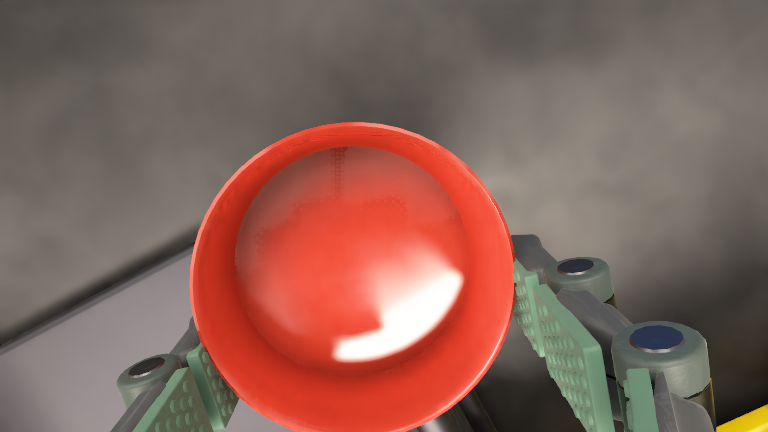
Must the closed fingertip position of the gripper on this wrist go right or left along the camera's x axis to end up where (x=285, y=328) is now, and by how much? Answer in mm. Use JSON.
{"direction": "left", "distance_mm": 28}

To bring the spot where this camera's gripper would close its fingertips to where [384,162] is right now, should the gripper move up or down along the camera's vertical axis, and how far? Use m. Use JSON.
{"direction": "up", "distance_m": 0.051}

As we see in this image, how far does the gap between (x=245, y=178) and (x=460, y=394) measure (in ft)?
0.282

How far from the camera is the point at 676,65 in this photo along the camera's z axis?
0.241 m

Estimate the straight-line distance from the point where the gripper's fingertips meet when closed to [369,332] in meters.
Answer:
0.022

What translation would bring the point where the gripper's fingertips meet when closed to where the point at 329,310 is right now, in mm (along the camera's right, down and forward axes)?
(-14, -2, 19)

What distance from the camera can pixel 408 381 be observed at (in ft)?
0.593

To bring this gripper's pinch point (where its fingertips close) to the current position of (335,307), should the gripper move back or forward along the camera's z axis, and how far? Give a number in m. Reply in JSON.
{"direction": "forward", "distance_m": 0.019}

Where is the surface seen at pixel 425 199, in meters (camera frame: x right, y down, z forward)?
(0.013, -0.005, 0.184)

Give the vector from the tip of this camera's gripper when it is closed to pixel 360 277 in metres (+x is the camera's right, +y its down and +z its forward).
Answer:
(-0.004, -0.013, 0.018)

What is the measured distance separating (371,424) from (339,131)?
85 mm

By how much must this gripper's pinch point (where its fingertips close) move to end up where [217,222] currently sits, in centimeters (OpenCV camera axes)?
(-4.2, -3.2, -1.1)

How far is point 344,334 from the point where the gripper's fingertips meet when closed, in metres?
0.023

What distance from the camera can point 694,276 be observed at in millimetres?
264

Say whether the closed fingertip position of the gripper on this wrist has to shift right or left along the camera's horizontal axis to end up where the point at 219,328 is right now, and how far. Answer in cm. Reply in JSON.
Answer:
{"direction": "left", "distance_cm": 4.3}

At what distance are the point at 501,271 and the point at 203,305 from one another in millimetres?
85

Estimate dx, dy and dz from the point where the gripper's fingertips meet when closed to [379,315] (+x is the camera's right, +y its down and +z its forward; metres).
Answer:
(0.002, -0.001, 0.021)

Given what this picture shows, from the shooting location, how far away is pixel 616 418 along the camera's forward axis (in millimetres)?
121

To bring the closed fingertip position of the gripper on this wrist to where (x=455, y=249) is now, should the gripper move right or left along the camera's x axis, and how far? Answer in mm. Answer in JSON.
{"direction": "right", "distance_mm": 27}

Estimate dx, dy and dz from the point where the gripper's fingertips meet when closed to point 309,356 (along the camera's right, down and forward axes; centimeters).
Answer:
(-2.1, 1.3, 2.1)
